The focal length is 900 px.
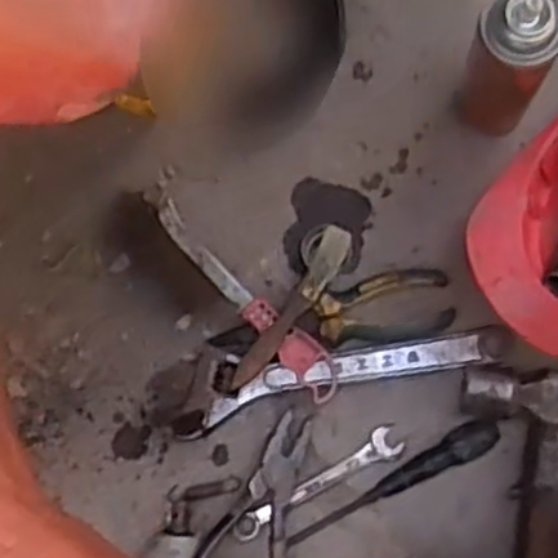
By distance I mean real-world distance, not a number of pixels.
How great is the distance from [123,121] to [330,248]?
0.683 ft

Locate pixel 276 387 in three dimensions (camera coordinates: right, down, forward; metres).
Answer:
(-0.001, 0.084, 0.713)

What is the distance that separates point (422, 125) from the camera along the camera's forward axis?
29.34 inches

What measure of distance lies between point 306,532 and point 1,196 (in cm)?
36.9

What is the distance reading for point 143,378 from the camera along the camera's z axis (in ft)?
2.39

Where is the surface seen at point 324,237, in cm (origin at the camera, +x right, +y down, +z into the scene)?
(3.6, -3.3, 71.7)

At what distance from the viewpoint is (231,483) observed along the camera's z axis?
718 millimetres

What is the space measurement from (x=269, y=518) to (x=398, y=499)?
10.7cm

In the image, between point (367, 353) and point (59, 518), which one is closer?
point (59, 518)

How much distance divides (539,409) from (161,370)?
29.4cm

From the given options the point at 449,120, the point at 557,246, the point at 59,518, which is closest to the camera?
the point at 59,518

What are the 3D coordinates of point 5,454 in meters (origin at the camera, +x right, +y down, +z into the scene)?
(-0.106, 0.068, 0.367)

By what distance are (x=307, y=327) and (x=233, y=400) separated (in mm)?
80

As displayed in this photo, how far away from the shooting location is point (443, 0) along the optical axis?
748mm

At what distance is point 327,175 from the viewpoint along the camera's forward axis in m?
0.75

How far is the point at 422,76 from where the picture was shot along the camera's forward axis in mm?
747

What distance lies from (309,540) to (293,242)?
233mm

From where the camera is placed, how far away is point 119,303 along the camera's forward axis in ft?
2.43

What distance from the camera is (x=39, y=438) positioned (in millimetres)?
732

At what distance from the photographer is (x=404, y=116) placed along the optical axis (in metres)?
0.75

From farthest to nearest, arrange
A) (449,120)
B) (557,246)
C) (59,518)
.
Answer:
1. (449,120)
2. (557,246)
3. (59,518)

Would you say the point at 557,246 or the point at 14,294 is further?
the point at 14,294

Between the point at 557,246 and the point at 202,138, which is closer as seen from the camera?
the point at 557,246
